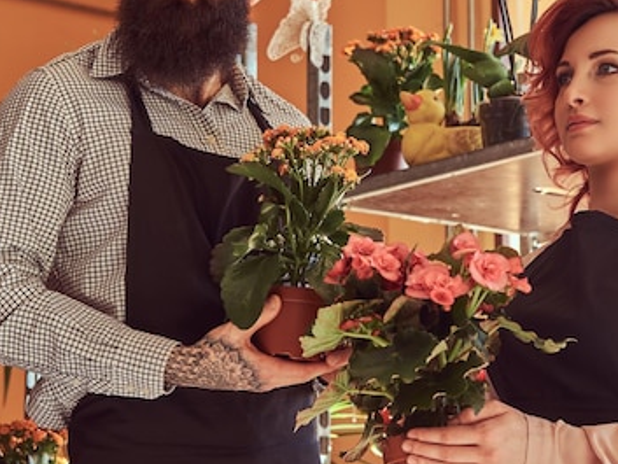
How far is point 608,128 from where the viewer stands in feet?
5.63

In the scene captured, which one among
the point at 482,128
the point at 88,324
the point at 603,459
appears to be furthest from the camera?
the point at 482,128

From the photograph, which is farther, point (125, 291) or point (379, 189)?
point (379, 189)

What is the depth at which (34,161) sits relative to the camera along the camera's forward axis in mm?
1847

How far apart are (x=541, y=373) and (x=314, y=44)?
1450 mm

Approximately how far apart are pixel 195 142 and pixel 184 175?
0.29ft

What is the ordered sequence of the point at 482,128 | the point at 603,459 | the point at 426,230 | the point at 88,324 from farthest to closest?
the point at 426,230 > the point at 482,128 > the point at 88,324 > the point at 603,459

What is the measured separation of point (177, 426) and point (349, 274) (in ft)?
1.18

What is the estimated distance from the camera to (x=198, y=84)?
213 cm

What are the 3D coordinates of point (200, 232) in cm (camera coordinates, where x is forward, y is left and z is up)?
(192, 15, 0)

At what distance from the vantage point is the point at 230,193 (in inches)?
77.6

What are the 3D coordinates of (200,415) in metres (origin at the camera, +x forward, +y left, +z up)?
(1.82, 0.15, -0.25)

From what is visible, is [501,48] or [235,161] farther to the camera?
[501,48]

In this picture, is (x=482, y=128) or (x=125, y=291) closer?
(x=125, y=291)

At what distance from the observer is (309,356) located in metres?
1.63

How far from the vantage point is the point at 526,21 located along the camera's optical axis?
14.8 ft

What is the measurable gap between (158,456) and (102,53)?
631 mm

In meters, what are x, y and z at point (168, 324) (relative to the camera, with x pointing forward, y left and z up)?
(1.87, 0.19, -0.13)

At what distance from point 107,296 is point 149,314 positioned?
0.21 ft

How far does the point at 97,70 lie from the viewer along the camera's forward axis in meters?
2.01

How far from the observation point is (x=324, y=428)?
2.76 meters

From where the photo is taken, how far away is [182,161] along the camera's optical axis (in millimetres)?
1968

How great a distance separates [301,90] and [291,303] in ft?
12.2
